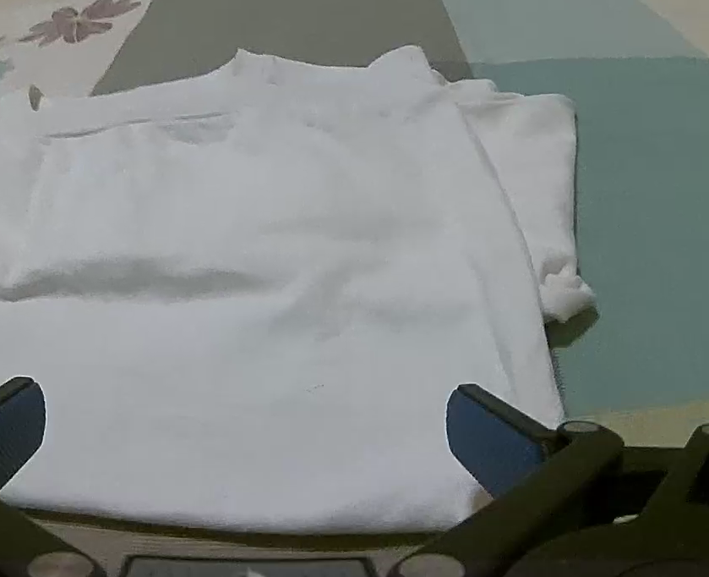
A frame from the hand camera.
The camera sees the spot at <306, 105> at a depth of 29.2 centimeters.
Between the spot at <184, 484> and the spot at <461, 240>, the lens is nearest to the spot at <184, 484>.
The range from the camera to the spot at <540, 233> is 23.9 centimeters.
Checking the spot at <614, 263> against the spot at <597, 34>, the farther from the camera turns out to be the spot at <597, 34>.
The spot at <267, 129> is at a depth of 27.8 centimeters.
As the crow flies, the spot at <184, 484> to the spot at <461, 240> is 13.1 centimeters.
